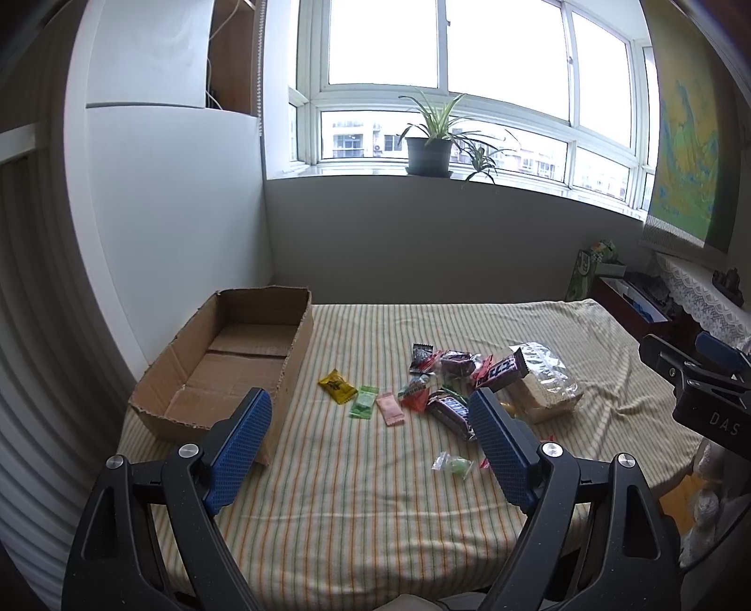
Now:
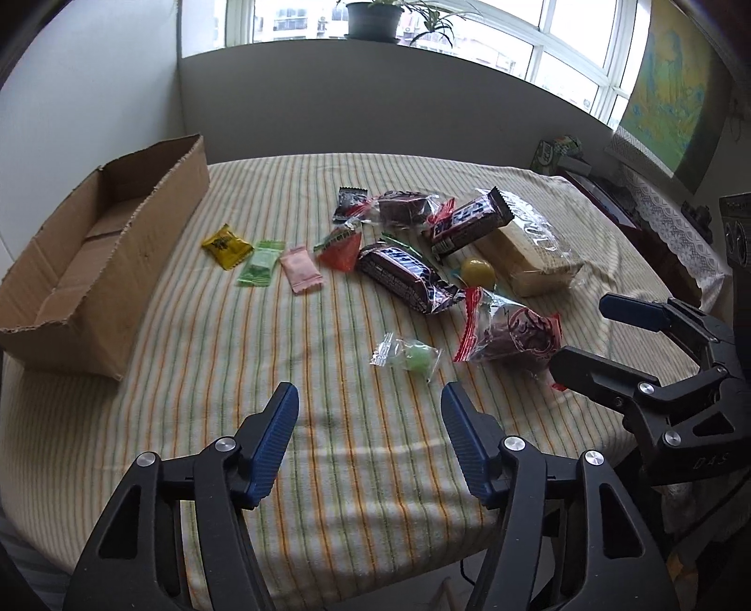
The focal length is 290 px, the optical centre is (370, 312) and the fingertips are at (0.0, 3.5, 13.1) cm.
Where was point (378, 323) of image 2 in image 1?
[437, 446]
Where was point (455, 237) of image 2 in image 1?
[491, 385]
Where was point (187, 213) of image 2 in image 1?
[303, 353]
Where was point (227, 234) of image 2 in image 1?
[338, 378]
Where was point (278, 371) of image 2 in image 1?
[378, 470]
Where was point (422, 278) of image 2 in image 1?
[465, 419]
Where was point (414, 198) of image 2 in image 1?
[464, 359]
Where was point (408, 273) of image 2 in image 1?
[457, 415]
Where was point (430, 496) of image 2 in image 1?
[458, 538]
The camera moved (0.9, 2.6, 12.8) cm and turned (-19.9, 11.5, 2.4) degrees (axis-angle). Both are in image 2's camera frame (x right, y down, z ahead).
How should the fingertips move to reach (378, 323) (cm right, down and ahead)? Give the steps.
In image 1: (437, 446)
Lens distortion: too large to triangulate
Depth ≈ 17.6 cm
Right of the camera = (x − centre x) × depth ÷ focal length = (378 − 370) × 17.6 ÷ 290 = 0.5 cm
Down from the camera = (y − centre y) × depth ÷ focal length = (323 − 312) × 17.6 ÷ 290 = 0.7 cm
From the fingertips = (right, down, depth) − fingertips = (0.5, 0.7, 17.6) − (0.0, 3.5, 13.1) = (0.5, -2.8, 4.5) cm
Between the fingers? no
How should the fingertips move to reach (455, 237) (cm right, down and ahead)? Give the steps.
In image 1: (491, 385)
Lens distortion: too large to triangulate
Depth ≈ 21.0 cm
Right of the camera ≈ 6.5 cm
Down from the camera ≈ -5.8 cm
From the fingertips = (right, down, depth) − fingertips = (6.5, -5.8, 21.0) − (0.0, 3.5, 13.1) = (6.5, -9.3, 7.9) cm
Between the fingers? no
